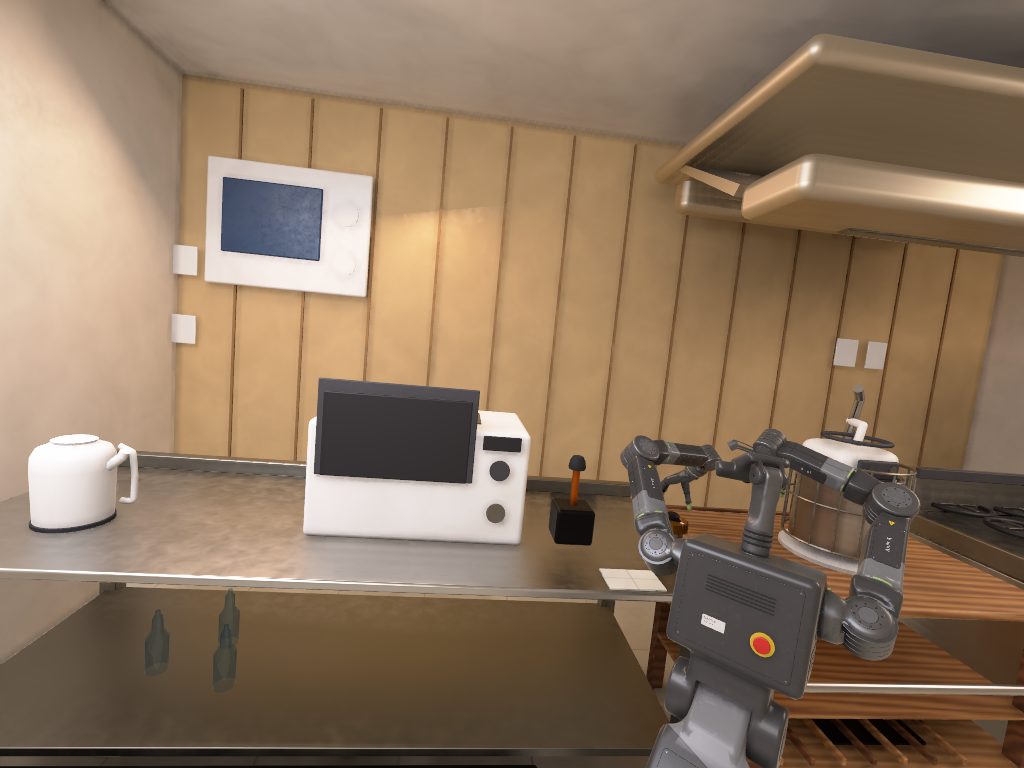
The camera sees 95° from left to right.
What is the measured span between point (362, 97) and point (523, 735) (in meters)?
3.419

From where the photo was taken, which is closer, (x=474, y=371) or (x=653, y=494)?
(x=653, y=494)

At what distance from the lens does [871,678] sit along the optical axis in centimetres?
172.0

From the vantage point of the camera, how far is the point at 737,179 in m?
2.249

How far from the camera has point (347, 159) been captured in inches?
118.93

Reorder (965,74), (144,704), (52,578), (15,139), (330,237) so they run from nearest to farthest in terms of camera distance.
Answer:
(52,578) → (144,704) → (965,74) → (15,139) → (330,237)

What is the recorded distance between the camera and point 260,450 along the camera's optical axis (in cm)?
316.3

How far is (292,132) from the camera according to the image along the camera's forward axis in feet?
9.752

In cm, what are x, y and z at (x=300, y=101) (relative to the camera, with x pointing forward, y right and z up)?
(295.8, -132.8, 177.4)

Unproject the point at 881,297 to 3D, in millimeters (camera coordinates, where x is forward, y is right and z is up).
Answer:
(3477, 2727, 638)

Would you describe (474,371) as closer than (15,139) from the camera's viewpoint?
No

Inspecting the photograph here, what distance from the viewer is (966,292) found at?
3539 millimetres

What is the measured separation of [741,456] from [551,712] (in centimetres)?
116.3

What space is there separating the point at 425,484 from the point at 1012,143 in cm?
286.2

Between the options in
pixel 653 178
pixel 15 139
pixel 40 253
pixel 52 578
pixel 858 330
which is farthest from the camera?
pixel 858 330

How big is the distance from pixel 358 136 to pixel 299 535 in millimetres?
2548

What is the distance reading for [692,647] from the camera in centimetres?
108.5

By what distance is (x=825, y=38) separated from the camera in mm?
1596

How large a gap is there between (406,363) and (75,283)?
1693mm

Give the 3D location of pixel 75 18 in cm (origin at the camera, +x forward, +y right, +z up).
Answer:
(210.7, -195.2, 163.4)

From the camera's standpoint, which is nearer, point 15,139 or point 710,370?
point 15,139

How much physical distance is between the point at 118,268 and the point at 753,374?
3999 mm

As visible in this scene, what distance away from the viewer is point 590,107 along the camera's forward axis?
9.250 ft
